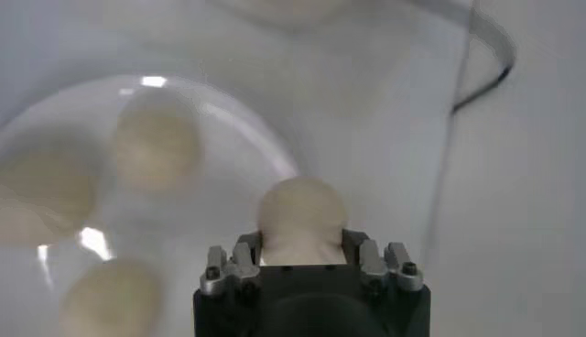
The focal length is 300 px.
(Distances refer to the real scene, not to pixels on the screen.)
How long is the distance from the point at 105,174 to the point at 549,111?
540 mm

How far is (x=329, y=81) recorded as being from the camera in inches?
15.70

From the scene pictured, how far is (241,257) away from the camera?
0.176 m

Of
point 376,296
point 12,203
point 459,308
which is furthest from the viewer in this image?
point 459,308

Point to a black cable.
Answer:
(495, 82)

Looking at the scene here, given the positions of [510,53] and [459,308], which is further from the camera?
[510,53]

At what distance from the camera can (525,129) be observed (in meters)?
0.378

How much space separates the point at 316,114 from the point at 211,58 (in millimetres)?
144

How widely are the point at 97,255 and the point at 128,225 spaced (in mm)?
40

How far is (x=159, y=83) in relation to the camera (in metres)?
0.328

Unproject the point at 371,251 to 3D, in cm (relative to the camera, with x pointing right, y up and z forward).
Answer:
(4.8, -4.8, 18.9)

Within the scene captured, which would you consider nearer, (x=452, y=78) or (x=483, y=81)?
(x=483, y=81)

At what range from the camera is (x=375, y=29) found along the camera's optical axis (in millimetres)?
425

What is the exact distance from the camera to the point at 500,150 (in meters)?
0.369

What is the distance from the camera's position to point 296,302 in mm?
140

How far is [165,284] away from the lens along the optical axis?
322mm

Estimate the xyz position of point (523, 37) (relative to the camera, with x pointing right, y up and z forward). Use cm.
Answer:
(30.5, 18.3, 39.9)

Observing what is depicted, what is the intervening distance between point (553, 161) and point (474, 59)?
0.164 metres

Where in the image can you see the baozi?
(301, 221)
